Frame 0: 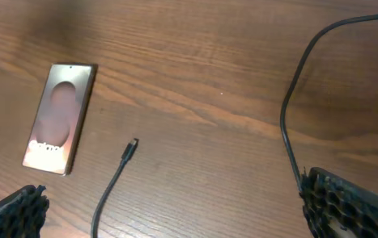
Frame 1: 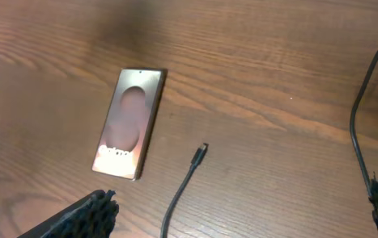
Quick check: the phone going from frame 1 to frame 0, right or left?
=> left
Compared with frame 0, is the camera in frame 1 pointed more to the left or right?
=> left
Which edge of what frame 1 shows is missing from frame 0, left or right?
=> left
